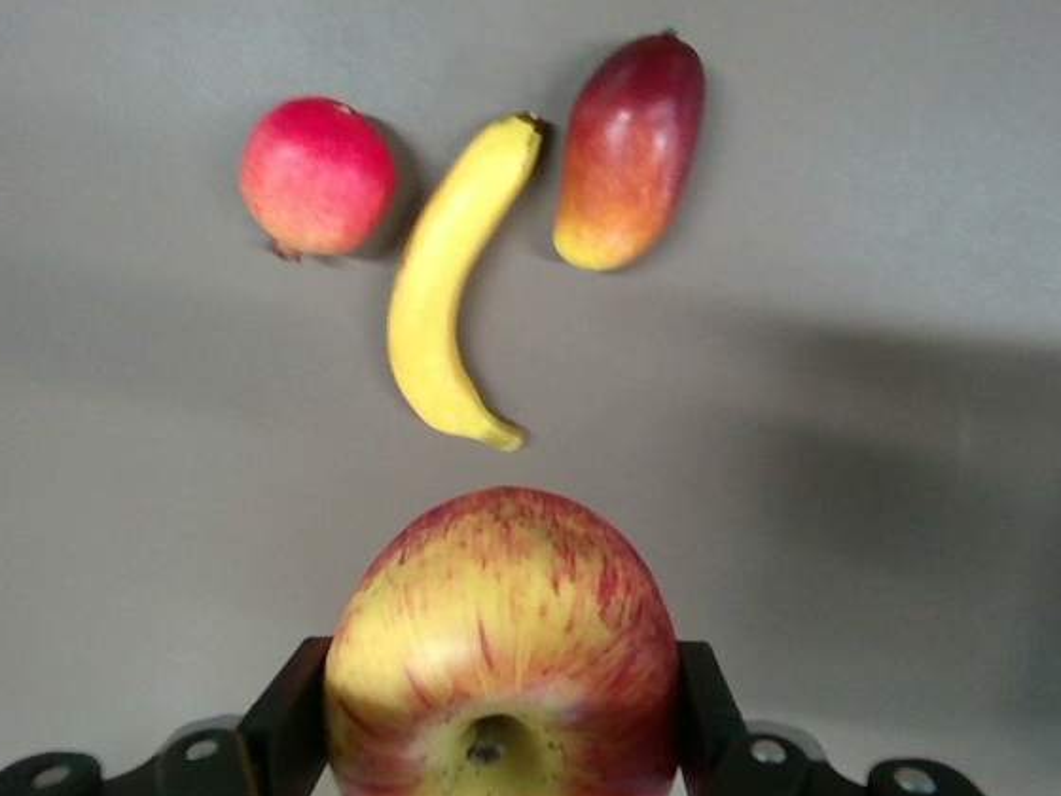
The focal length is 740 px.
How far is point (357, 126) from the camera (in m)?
0.370
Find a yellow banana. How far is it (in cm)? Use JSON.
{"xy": [484, 180], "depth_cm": 38.7}
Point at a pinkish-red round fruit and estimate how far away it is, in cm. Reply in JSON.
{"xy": [315, 171], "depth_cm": 35.8}
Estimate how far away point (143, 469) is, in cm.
48.4
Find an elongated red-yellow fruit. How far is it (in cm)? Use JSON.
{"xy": [635, 114], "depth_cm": 35.7}
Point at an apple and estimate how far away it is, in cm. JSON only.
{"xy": [501, 673], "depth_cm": 12.9}
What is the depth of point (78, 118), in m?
0.420
